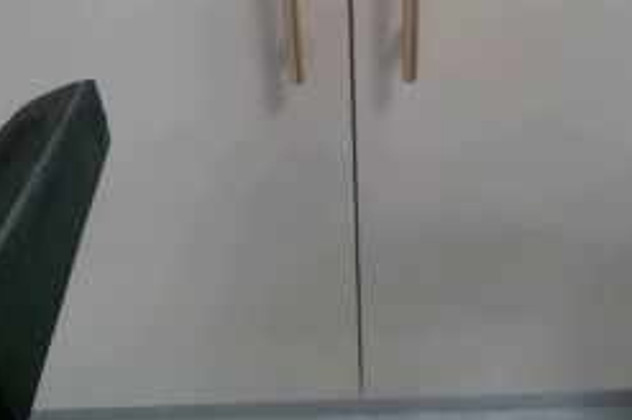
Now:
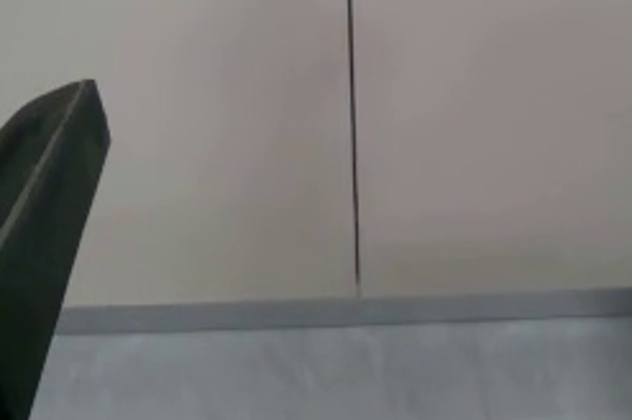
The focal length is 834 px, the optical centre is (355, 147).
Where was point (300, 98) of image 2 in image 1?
[311, 250]
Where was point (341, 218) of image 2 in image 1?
[346, 338]
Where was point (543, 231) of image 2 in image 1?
[522, 346]
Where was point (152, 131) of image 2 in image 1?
[184, 275]
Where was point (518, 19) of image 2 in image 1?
[497, 192]
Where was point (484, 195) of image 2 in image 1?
[471, 320]
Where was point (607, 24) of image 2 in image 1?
[573, 195]
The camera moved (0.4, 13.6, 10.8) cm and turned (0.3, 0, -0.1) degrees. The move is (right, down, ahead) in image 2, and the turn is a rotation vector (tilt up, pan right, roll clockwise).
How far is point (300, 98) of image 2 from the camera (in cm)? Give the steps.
In image 1: (311, 250)
Lens distortion: small
With the camera's turn undone = (311, 250) rotated by (-0.3, 0, 0.1) degrees = (311, 254)
Parallax in y = 254 - 98 = 156 px
Pixels from centre = 254 - 147 = 107 px
Depth = (focal length × move down - pixels from centre × move ahead) / parallax = (834 × 13.6 - 107 × 10.8) / 156 = (11342.4 - 1155.6) / 156 = 10186.8 / 156 = 65.3 cm
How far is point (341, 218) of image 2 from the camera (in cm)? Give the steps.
In image 1: (346, 338)
Lens distortion: small
With the camera's turn undone = (346, 338) rotated by (-0.3, 0, 0.1) degrees = (346, 343)
Parallax in y = 343 - 218 = 125 px
Pixels from centre = 343 - 147 = 196 px
Depth = (focal length × move down - pixels from centre × move ahead) / parallax = (834 × 13.6 - 196 × 10.8) / 125 = (11342.4 - 2116.8) / 125 = 9225.6 / 125 = 73.8 cm
